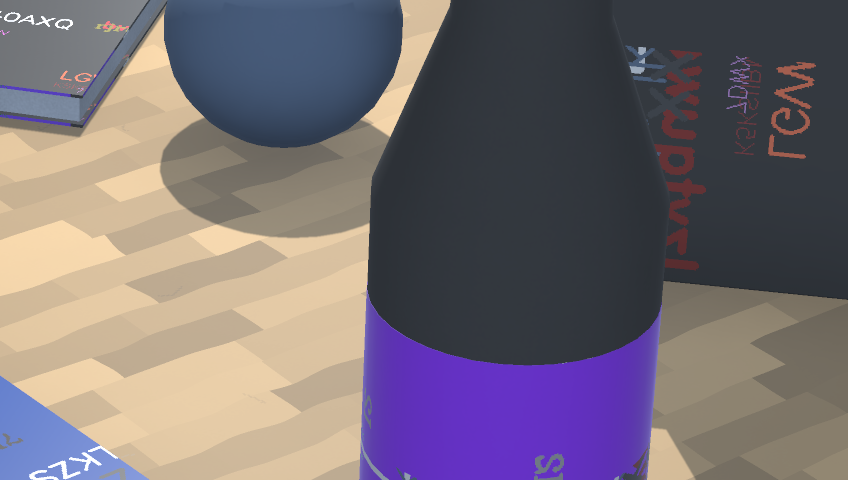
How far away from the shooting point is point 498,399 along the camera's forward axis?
683mm

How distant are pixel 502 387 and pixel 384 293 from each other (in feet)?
0.101

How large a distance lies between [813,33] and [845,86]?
1.7cm

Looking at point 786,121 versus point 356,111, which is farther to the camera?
point 356,111

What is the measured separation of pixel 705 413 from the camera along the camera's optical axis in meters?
0.890

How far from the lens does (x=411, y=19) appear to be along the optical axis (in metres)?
1.094

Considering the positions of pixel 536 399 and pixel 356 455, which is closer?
pixel 536 399

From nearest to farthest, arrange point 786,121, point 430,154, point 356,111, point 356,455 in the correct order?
point 430,154
point 356,455
point 786,121
point 356,111

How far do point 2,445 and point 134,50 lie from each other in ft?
0.810

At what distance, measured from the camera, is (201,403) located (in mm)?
884

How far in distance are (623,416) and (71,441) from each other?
7.72 inches

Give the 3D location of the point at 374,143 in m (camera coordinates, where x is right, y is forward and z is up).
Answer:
(-0.015, 1.017, 0.028)

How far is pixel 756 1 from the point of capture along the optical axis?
90.7cm

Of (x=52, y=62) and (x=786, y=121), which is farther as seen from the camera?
(x=52, y=62)

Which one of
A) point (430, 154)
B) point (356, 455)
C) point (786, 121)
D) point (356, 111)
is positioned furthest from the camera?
point (356, 111)

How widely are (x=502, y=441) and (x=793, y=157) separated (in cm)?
26.1

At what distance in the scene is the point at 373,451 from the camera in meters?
0.710

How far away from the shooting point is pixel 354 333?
91.8cm

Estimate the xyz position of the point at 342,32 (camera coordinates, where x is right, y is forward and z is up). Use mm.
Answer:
(-23, 973, 58)

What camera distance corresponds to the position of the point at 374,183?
692 mm

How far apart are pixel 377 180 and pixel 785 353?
0.255m

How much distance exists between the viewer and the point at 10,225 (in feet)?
3.160

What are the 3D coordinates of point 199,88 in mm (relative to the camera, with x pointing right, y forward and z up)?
(-64, 985, 43)
